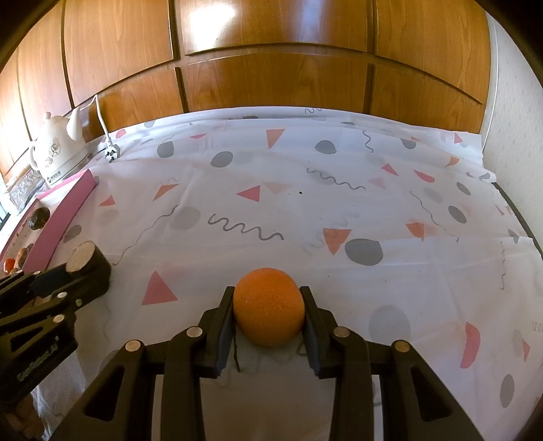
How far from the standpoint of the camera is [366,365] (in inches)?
2.12

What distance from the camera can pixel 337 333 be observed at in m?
0.07

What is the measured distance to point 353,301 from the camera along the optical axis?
0.383 ft

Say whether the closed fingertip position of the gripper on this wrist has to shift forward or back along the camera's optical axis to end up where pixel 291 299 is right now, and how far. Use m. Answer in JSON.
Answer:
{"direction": "back", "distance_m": 0.039}

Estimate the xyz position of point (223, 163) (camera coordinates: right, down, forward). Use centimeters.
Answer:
(-5.3, -8.9, 24.0)

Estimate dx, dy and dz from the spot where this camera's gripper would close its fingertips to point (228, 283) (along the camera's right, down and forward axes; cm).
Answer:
(-2.6, -0.7, 0.0)

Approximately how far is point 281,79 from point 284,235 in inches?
13.23

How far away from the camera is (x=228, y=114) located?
1.155 ft

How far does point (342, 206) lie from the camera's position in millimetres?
179

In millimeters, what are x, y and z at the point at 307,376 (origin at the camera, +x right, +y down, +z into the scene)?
(21, 71, 88)

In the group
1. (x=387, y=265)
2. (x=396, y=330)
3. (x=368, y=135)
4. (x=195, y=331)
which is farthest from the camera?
(x=368, y=135)

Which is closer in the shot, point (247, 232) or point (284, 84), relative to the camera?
point (247, 232)

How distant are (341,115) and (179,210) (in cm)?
34.1

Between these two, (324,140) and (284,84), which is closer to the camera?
(324,140)

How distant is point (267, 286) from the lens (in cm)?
9.3

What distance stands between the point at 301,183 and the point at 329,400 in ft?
0.61

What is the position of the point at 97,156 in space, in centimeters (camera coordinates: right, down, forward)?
(-40.4, -19.2, 34.8)

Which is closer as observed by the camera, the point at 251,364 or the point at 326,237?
the point at 251,364

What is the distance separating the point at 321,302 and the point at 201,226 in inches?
4.35

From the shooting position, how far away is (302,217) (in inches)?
6.72

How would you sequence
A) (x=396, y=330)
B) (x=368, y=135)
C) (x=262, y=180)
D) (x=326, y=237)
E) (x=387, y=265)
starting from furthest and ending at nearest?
1. (x=368, y=135)
2. (x=262, y=180)
3. (x=326, y=237)
4. (x=387, y=265)
5. (x=396, y=330)

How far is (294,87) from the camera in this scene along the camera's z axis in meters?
0.32

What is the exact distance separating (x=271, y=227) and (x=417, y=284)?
12.1 cm

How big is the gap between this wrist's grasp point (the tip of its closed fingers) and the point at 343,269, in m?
0.05

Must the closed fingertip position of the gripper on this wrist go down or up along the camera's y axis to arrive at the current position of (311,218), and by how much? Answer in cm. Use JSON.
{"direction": "up", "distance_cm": 5.2}

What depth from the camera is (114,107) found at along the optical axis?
1.088ft

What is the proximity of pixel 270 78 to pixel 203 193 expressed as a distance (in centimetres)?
28.9
